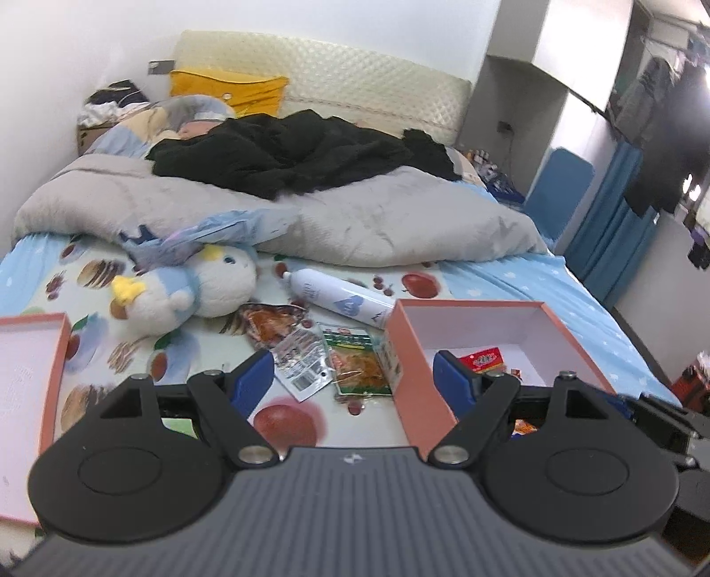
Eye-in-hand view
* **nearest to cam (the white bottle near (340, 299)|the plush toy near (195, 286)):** The plush toy
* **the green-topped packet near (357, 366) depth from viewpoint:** 50.1 cm
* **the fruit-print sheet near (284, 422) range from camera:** 40.8 cm
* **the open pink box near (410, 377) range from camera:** 42.9 cm
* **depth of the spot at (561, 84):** 147.4 cm
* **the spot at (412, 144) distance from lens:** 155.2 cm
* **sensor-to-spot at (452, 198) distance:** 94.5 cm
